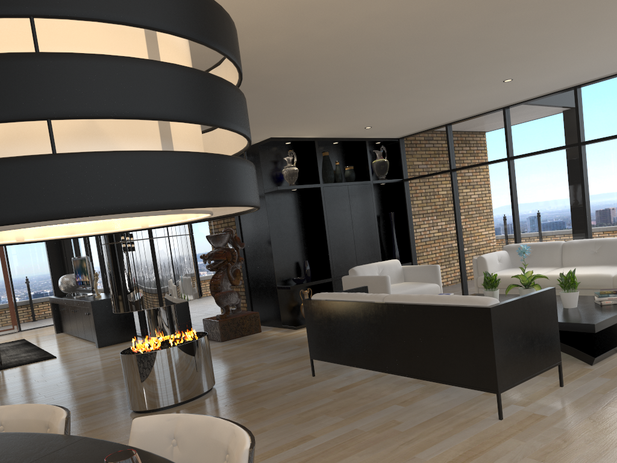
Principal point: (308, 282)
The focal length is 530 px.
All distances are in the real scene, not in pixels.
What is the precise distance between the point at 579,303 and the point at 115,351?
609cm

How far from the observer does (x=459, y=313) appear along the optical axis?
360 cm

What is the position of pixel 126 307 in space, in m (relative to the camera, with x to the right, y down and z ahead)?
(-1.53, 0.21, 4.49)

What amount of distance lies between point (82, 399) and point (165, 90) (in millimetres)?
5377

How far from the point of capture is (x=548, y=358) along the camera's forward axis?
12.5ft

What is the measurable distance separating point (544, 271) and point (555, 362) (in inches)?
117

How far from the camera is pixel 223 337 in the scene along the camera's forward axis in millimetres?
7451

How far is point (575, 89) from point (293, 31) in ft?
14.9

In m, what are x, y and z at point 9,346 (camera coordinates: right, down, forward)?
(-5.38, 1.15, 9.57)

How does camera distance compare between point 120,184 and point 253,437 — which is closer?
point 120,184

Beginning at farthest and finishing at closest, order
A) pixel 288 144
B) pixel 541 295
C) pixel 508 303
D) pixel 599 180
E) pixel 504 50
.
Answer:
1. pixel 288 144
2. pixel 599 180
3. pixel 504 50
4. pixel 541 295
5. pixel 508 303

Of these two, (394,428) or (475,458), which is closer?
(475,458)

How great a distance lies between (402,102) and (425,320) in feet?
11.2

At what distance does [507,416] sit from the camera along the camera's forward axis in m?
3.52

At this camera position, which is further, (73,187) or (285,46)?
(285,46)

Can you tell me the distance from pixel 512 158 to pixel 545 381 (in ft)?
13.8

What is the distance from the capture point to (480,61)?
16.3ft

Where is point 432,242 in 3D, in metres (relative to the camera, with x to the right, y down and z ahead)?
(2.05, -0.67, 8.77)

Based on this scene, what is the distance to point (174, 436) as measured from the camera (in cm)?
182

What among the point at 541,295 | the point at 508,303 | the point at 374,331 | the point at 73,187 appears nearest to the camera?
the point at 73,187

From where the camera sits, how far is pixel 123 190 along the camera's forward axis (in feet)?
1.82

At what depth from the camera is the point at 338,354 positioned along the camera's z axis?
4712 millimetres

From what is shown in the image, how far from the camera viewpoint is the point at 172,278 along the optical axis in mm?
4648
